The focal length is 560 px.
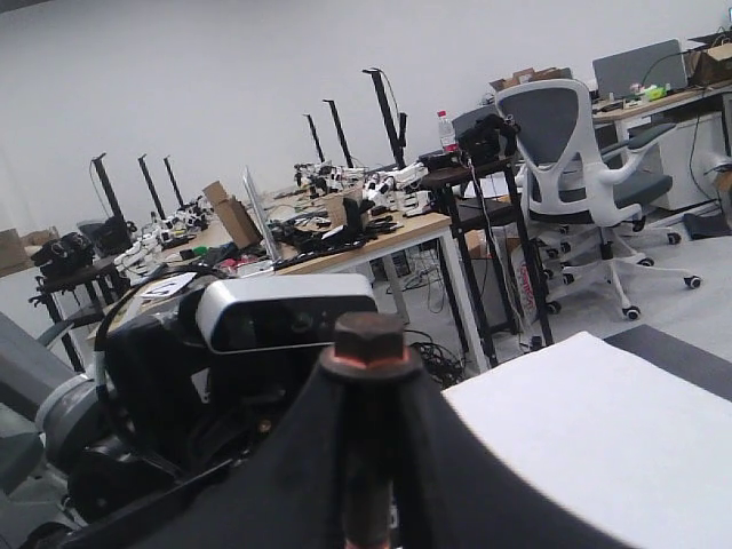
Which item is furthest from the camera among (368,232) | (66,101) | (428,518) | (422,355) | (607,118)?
(66,101)

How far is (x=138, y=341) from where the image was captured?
0.27m

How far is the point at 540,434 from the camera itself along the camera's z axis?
0.64 meters

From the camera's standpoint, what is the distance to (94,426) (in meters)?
0.32

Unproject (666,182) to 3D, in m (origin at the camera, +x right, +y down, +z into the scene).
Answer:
(1.297, -0.287, 2.452)

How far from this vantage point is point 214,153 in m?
4.44

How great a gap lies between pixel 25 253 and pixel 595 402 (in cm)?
437.0

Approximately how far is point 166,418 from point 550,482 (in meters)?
0.43

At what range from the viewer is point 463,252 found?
7.122 feet

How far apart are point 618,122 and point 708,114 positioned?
0.50 m

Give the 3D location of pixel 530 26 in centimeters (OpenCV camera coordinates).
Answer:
(129.2, -176.1, 448.2)

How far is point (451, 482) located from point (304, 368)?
0.17 meters

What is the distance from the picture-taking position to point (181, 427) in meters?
0.27

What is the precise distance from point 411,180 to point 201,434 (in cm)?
186.4

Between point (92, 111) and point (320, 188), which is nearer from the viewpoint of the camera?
point (320, 188)

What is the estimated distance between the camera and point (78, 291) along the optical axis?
2.66 m

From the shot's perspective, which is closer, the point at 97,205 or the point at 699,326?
the point at 699,326

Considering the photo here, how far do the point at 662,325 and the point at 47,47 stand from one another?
443.2 cm

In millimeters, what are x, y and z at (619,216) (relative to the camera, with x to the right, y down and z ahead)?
(1030, -130, 2306)

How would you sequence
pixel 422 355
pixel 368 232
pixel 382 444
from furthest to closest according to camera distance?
1. pixel 422 355
2. pixel 368 232
3. pixel 382 444

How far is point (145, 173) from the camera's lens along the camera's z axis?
14.242 feet

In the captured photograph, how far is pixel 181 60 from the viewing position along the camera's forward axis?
433.1 centimetres

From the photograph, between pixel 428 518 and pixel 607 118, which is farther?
pixel 607 118
